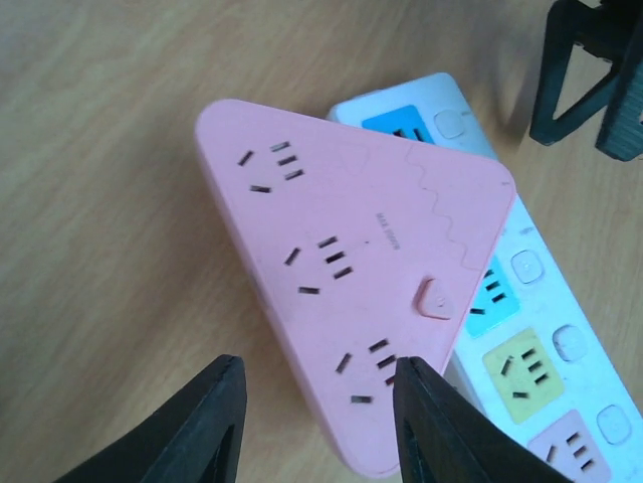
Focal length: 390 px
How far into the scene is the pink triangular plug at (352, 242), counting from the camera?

14.9 cm

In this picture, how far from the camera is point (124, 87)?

20.5 cm

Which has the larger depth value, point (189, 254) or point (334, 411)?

point (189, 254)

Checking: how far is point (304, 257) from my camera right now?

14.5 cm

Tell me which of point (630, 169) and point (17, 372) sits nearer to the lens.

point (17, 372)

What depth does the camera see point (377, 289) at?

14.6 cm

